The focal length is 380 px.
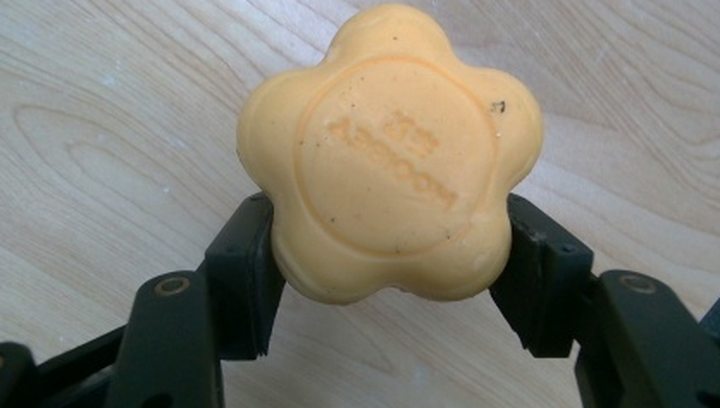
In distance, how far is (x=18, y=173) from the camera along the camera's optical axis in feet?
0.450

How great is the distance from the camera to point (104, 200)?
0.140m

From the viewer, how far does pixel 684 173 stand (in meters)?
0.153

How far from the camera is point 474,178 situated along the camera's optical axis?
0.224ft

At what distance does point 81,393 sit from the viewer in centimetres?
5.7

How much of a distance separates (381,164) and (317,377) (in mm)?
120

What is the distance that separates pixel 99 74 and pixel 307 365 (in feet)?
0.446

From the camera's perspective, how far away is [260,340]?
0.072m

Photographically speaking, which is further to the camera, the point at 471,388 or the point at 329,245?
the point at 471,388

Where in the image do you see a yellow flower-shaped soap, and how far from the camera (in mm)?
[390,154], 66 mm

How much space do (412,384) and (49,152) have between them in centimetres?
16.7

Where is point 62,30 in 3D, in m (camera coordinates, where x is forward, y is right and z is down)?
(0.133, -0.106, -0.062)

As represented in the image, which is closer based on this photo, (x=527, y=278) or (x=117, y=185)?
(x=527, y=278)

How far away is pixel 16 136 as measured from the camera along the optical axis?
13.6 cm

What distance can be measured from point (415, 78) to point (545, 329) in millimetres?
55

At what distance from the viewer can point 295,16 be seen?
13.6 centimetres

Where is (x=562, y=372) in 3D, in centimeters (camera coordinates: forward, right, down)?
(16.0, 8.7, 7.3)
